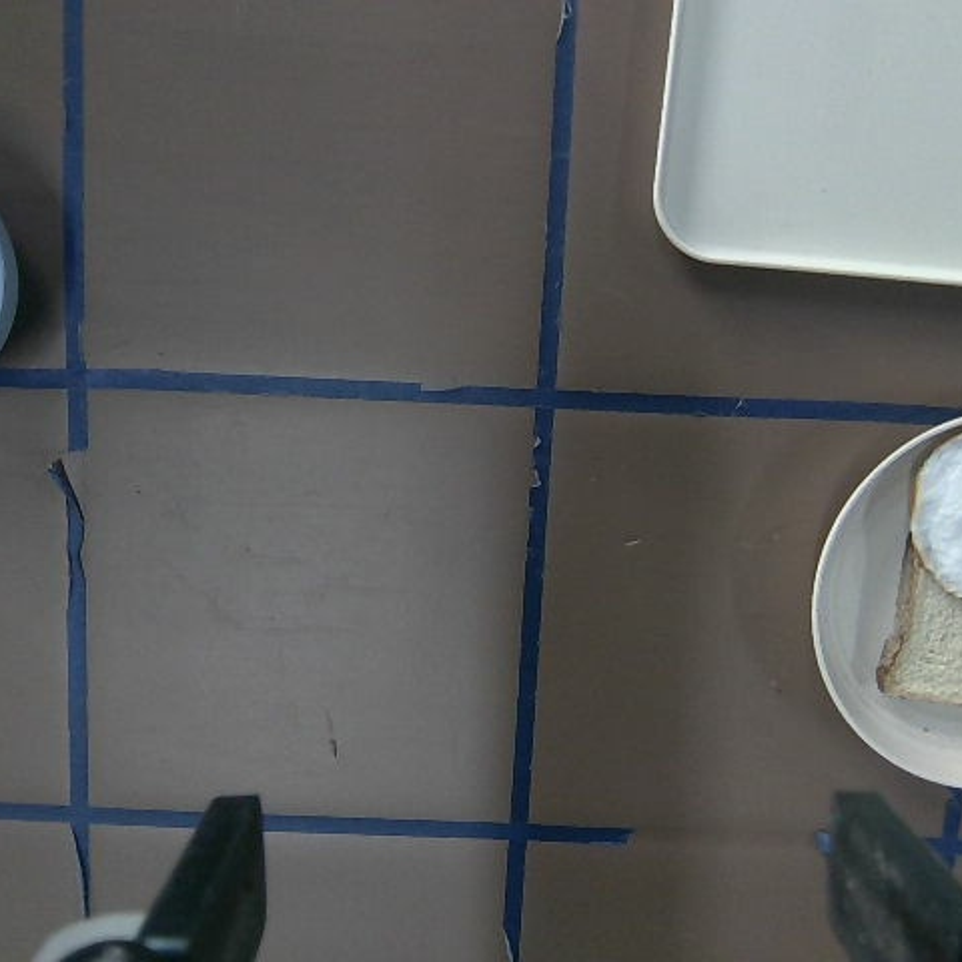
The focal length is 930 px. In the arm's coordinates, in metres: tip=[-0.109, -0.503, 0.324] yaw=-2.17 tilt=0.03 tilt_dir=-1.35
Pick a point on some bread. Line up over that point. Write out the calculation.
Bread: at (956, 650)
Where the gripper would land: (482, 535)
Error right in the picture ≈ 0.246 m
Error up in the picture ≈ -0.064 m
Picture right, in the arm's axes = (cos(yaw), sin(yaw)) = (cos(-2.17), sin(-2.17)) = (-0.564, -0.826)
Picture up, in the arm's axes = (-sin(yaw), cos(yaw)) = (0.826, -0.564)
Move = error right × picture right + error up × picture up = 0.246 × (-0.564, -0.826) + (-0.064) × (0.826, -0.564) = (-0.192, -0.167) m
Target = tip + move = (-0.109, -0.503) + (-0.192, -0.167) = (-0.301, -0.670) m
Distance to move = √((-0.192)² + (-0.167)²) = 0.254 m
Lined up before moving (within 0.02 m)? 0.254 ≥ 0.02, so no
